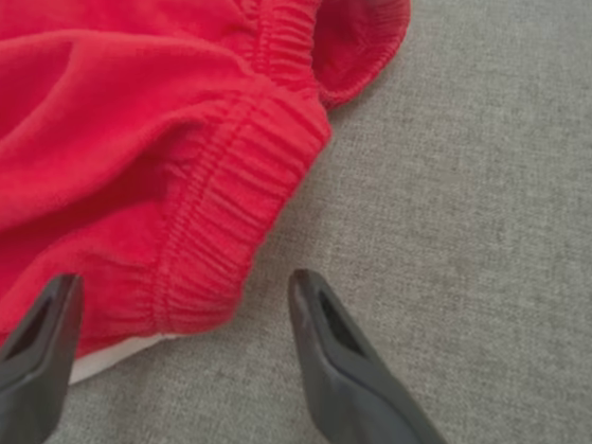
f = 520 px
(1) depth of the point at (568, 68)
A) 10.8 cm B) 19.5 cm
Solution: B) 19.5 cm
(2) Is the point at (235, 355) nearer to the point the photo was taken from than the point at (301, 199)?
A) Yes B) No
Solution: A) Yes
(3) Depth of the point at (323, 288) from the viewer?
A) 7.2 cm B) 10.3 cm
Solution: B) 10.3 cm
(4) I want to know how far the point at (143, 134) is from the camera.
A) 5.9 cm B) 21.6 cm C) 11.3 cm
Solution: C) 11.3 cm
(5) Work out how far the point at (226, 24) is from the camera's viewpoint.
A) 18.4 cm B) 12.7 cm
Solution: B) 12.7 cm
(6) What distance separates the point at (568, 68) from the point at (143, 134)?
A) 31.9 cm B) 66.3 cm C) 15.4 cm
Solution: C) 15.4 cm
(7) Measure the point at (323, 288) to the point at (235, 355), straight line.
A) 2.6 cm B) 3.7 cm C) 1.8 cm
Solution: B) 3.7 cm
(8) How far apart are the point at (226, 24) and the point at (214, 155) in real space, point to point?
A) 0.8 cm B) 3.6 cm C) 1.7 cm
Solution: B) 3.6 cm
